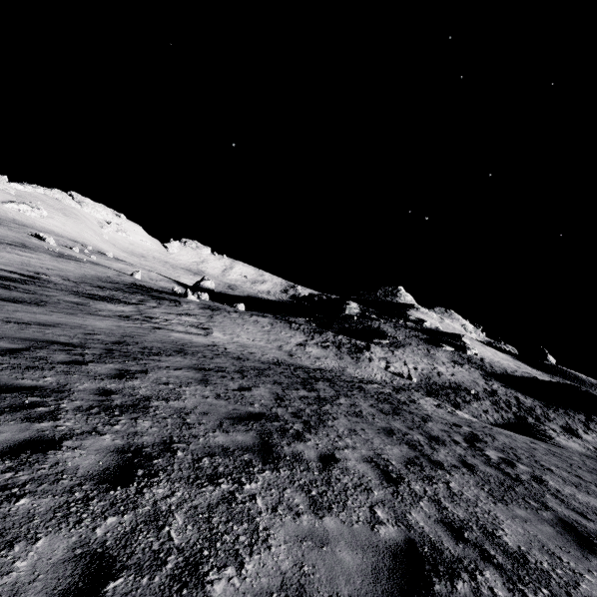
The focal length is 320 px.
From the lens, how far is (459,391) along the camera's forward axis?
82.6 ft

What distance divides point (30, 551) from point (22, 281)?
2144cm

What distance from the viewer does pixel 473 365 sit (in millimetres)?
39971

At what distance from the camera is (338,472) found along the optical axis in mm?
5013

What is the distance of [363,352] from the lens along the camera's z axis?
29.7 m

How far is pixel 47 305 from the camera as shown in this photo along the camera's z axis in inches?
544

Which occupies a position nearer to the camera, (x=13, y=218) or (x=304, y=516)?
(x=304, y=516)

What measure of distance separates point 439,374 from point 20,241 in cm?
5357

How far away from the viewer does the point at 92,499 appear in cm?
290

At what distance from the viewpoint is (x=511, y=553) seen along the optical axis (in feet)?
13.1

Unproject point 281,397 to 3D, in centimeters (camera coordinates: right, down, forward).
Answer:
(-50, 288, 917)

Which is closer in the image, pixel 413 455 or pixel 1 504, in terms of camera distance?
pixel 1 504

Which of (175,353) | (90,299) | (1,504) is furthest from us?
(90,299)

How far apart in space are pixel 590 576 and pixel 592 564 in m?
0.48

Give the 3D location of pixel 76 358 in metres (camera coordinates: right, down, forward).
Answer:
(-5.16, 1.42, 7.43)

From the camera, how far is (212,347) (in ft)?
51.9

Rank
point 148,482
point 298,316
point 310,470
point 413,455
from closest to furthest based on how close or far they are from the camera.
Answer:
point 148,482, point 310,470, point 413,455, point 298,316

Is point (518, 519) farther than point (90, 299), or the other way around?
point (90, 299)

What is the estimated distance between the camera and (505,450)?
10.3 m

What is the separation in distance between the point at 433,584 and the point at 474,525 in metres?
1.96

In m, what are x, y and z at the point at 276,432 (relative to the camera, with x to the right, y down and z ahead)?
(-0.43, 2.58, 6.10)

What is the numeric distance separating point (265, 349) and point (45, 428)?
1724 cm

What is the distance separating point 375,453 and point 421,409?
29.8 feet
